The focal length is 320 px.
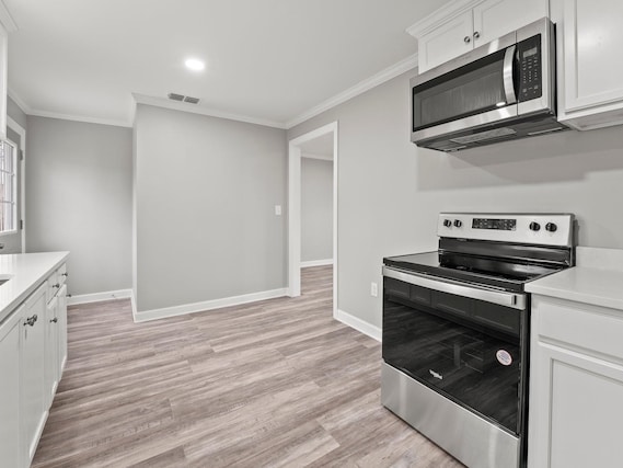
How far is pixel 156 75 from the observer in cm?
297

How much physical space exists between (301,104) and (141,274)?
2.62 meters

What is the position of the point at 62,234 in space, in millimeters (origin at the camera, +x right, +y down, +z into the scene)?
(-3179, -1, 4243)

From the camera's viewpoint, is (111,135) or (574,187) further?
(111,135)

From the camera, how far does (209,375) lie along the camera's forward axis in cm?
242

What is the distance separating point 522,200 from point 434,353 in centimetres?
107

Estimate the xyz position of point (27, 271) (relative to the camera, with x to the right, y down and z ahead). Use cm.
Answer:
(-151, 20, 178)

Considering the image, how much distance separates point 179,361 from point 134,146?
262cm

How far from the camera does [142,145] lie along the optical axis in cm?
355

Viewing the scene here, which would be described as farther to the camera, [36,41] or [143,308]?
[143,308]

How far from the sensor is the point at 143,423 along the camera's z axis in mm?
1879

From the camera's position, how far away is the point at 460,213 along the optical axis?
2.19 metres

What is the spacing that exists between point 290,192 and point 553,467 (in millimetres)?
3817

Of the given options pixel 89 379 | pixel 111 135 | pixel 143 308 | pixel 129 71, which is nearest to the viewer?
pixel 89 379

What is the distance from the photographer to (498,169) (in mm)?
2011

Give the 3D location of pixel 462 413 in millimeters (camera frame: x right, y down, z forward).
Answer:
(722, 855, 1497)

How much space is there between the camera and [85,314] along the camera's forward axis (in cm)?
392

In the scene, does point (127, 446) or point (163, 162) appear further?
point (163, 162)

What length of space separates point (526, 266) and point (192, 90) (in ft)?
10.9

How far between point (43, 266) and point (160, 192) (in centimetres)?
189

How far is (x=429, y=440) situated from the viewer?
1680 millimetres

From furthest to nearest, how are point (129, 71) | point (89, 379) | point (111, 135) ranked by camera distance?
point (111, 135) > point (129, 71) > point (89, 379)

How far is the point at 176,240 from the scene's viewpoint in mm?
3798
